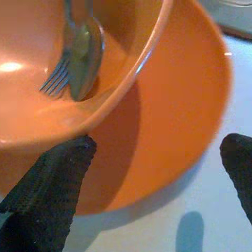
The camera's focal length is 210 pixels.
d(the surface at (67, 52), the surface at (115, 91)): 10.0 centimetres
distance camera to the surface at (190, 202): 14.5 centimetres
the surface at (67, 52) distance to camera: 17.6 centimetres
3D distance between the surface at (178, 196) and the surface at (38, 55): 16.5 centimetres
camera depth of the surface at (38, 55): 19.0 centimetres
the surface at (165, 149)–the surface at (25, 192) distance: 10.0 centimetres
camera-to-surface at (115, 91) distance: 9.7 centimetres
